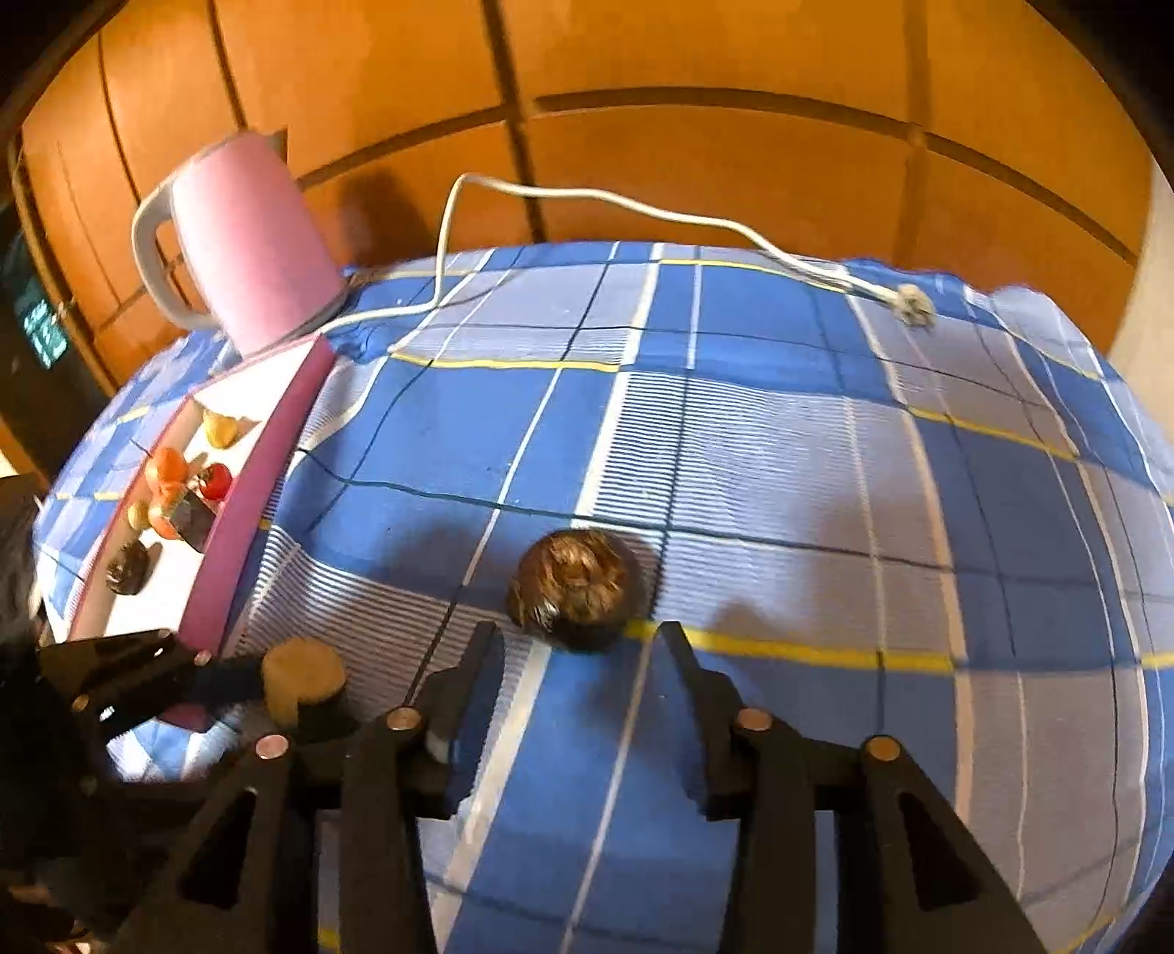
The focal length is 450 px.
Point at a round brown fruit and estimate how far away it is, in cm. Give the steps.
Location: (577, 588)
Edge pixels: (561, 646), (602, 530)
Apparent span = √((602 - 561)² + (646 - 530)²) = 123 px
Actual span ≈ 4.5 cm
Depth = focal length × actual span / apparent span = 450 × 4.5 / 123 = 16.5 cm
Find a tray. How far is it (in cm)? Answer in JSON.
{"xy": [250, 500], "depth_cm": 20.8}
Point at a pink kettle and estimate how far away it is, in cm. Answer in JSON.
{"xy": [250, 243], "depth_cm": 27.4}
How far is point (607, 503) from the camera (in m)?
0.20
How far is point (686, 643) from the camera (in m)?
0.10
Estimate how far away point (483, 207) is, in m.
0.40
